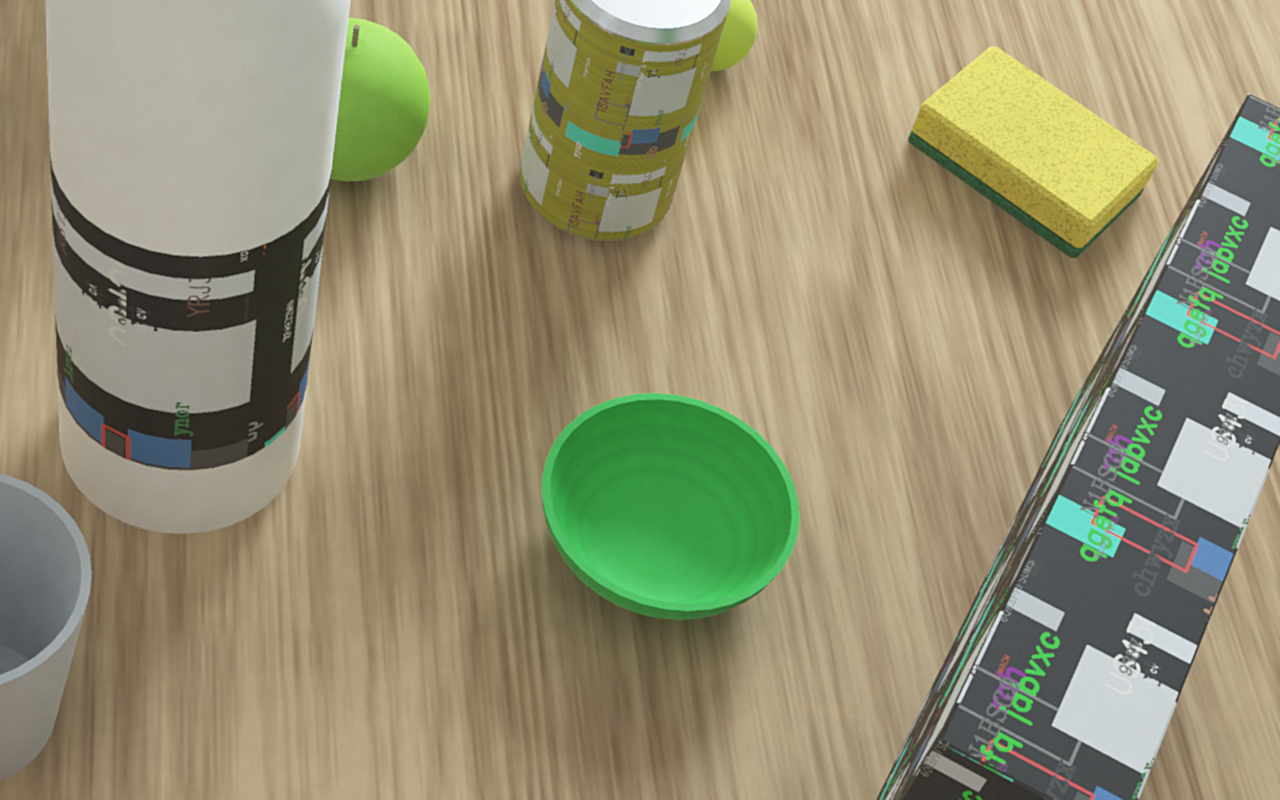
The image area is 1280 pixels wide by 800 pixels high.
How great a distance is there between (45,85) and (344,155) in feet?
0.454

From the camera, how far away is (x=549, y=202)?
91.1cm

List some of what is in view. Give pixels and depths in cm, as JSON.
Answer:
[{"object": "bowl", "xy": [669, 505], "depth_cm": 84.4}]

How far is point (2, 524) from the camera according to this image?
715 millimetres

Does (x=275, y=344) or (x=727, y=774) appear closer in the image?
(x=275, y=344)

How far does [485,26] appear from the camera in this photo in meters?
0.989

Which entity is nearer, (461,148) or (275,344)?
(275,344)

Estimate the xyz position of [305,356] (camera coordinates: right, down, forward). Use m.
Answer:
(-0.117, -0.015, 0.771)

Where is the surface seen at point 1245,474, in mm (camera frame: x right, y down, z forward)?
(179, 22, 653)

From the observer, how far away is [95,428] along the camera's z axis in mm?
764

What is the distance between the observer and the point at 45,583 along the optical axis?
0.723m

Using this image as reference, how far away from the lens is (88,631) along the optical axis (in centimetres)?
77.0

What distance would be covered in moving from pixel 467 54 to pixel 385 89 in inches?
4.21

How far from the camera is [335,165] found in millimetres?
886

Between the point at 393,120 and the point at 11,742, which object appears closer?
the point at 11,742

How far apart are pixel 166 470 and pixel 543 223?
0.222 metres

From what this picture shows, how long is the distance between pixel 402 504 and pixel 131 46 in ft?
0.843

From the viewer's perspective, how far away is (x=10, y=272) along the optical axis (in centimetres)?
85.7
